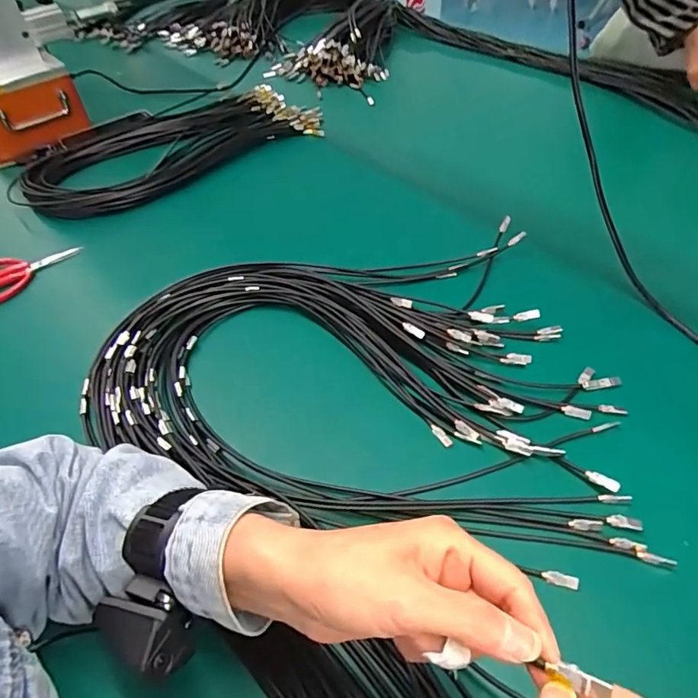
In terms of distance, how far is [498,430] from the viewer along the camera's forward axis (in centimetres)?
45.2

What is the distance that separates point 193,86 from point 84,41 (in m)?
0.48

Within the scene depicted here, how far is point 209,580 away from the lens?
26.5 centimetres

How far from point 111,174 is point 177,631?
736 millimetres

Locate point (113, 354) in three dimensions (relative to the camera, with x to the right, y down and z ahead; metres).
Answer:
(-0.243, 0.006, 0.526)

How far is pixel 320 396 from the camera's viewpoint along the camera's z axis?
64.3 centimetres

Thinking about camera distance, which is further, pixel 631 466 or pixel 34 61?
pixel 34 61

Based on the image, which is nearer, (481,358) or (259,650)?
(259,650)

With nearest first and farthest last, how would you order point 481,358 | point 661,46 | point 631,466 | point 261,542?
1. point 261,542
2. point 631,466
3. point 481,358
4. point 661,46

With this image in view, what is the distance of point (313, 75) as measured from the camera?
1.05m

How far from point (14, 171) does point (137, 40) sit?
2.050 ft

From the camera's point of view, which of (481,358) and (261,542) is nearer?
(261,542)

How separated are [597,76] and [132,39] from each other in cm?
108.4

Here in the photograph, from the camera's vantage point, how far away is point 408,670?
0.33 metres

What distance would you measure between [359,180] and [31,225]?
500 mm

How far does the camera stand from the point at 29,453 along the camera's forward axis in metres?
0.34

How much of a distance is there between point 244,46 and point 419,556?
126.6 centimetres

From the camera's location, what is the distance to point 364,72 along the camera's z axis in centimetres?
103.0

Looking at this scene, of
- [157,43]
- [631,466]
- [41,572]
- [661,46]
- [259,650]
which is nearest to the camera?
[41,572]

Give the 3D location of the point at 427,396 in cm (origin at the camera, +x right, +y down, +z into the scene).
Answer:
(7.4, 4.5, 47.9)

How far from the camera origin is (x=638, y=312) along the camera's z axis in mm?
527

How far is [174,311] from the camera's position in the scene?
56.8cm

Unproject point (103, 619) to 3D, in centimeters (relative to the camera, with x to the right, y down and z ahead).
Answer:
(-14.6, 16.1, 30.5)
